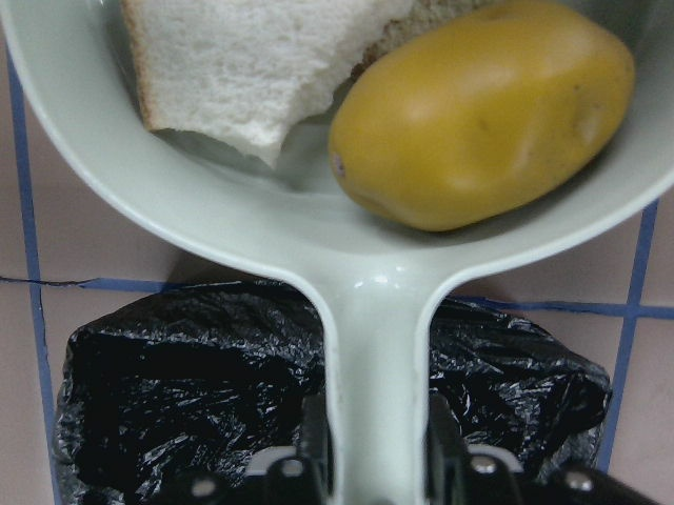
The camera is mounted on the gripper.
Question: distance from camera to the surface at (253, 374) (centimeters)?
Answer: 29.9 cm

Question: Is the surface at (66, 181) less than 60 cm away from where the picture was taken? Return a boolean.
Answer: true

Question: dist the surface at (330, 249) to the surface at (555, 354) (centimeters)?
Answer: 19.1 cm

